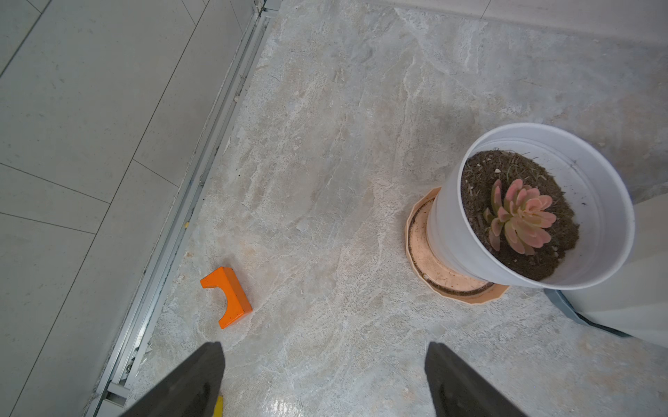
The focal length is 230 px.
Cam-frame fingertip up/down to face the white pot at pixel 585,176: Up
the pink succulent at pixel 523,219 distance (gripper tips): 0.21 m
jaw tip to the orange block at pixel 221,278 distance: 0.21 m
